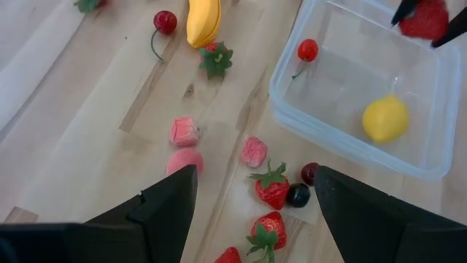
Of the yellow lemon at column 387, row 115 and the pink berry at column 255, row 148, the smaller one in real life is the pink berry.
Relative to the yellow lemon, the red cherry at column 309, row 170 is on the left in the image.
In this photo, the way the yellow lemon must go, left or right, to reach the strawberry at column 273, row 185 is left.
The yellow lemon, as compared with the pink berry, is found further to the right in the image.
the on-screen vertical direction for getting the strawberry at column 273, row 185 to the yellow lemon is up
